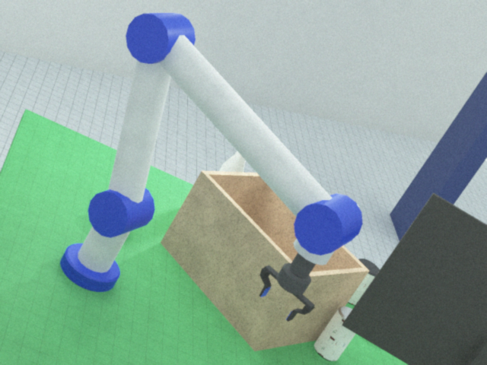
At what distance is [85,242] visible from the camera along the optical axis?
82.86 inches

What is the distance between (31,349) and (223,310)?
0.561 metres

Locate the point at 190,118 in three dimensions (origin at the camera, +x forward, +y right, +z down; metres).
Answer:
(5.166, -0.275, -0.334)

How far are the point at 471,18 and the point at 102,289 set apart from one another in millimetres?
4869

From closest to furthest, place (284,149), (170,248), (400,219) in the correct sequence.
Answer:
(284,149), (170,248), (400,219)

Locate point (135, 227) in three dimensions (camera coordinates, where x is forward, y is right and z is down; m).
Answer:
(2.077, -0.225, 0.095)

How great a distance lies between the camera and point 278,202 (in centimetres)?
250.0

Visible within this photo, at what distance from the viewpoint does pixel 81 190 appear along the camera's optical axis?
244.4 cm

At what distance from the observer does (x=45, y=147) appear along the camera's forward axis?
8.325 feet

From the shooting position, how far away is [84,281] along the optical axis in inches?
82.04

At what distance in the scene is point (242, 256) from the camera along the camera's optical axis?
7.388 feet

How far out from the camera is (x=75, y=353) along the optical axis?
1.901 metres

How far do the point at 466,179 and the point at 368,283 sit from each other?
8.139ft

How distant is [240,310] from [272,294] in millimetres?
104

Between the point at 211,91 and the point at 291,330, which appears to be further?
the point at 291,330

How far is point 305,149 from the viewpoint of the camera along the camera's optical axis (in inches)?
222.08

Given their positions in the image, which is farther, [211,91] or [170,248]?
[170,248]

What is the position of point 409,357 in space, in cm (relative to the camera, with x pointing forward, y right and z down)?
(225.7, 37.8, 39.7)

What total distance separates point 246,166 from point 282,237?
251.8cm

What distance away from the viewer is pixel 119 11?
490.4 cm

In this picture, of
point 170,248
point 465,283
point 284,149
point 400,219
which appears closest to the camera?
point 284,149

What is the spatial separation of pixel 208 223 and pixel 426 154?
4631 mm

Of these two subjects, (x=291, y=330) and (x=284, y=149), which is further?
(x=291, y=330)
